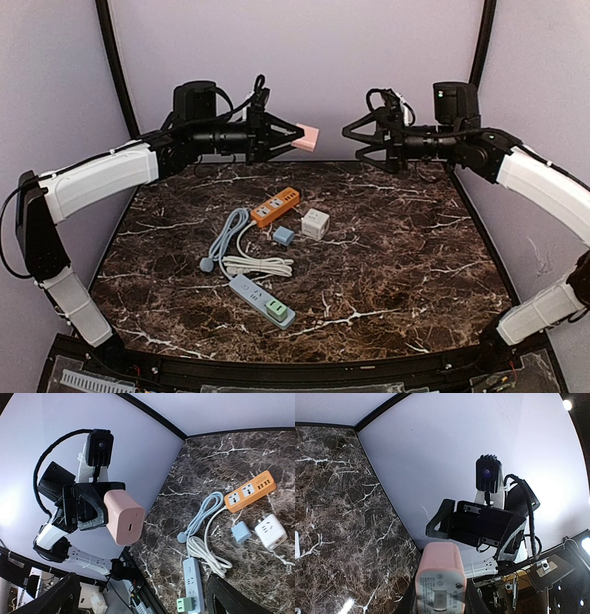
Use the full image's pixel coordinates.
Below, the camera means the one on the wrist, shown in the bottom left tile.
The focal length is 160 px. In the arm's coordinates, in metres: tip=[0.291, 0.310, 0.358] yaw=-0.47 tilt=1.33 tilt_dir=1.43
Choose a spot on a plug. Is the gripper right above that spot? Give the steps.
Plug: pixel (123, 518)
Going straight down, the gripper lands at: (266, 587)
Offset right in the picture ≈ -0.016 m
Offset up in the picture ≈ 0.058 m
Picture right, in the arm's axes = (cos(yaw), sin(yaw)) = (cos(-0.47), sin(-0.47)) = (0.892, -0.453)
Picture up, in the arm's axes = (-sin(yaw), cos(yaw)) = (0.453, 0.892)
Move = offset right * picture right + offset up * picture up = -0.016 * (0.892, -0.453) + 0.058 * (0.453, 0.892) = (0.012, 0.059) m
New position = tip + move = (0.291, 0.310) + (0.012, 0.059) = (0.303, 0.369) m
Length of the move = sqrt(0.012^2 + 0.059^2) = 0.060 m
Lined up (within 0.02 m)? 0.060 >= 0.02, so no
